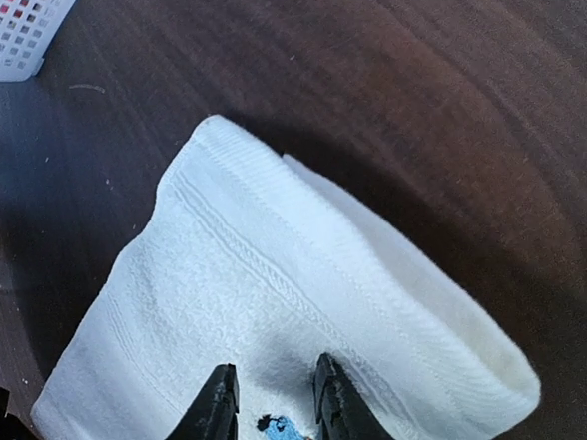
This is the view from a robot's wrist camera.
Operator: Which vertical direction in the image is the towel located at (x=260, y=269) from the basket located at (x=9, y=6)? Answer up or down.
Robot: Down
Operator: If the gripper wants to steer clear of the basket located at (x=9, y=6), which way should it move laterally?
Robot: Right
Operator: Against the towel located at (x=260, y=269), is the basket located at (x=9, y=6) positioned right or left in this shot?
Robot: Left
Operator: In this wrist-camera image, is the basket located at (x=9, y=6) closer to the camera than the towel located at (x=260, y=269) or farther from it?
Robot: Farther
